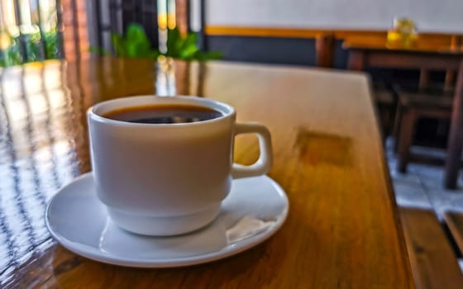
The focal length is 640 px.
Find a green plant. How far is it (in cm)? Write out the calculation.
Position in the image: (145, 48)
Opposite edges: (90, 48), (221, 53)
Apparent size = √((221 - 90)² + (53 - 48)²) = 131 px
Physical size ≈ 43.8 cm
Depth = focal length · physical size / apparent size = 640 · 43.8 / 131 = 214.0 cm
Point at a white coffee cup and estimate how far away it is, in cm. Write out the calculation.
Position in the image: (168, 165)
Opposite edges: (93, 170), (270, 157)
Apparent size = √((270 - 93)² + (170 - 157)²) = 177 px
Physical size ≈ 10.4 cm
Depth = focal length · physical size / apparent size = 640 · 10.4 / 177 = 37.6 cm
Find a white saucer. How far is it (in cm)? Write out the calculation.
Position in the image: (166, 252)
Opposite edges: (50, 232), (284, 220)
Apparent size = √((284 - 50)² + (232 - 220)²) = 234 px
Physical size ≈ 14.0 cm
Depth = focal length · physical size / apparent size = 640 · 14.0 / 234 = 38.3 cm
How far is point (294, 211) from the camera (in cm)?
43.7
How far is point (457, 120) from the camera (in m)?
1.747
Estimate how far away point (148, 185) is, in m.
0.369
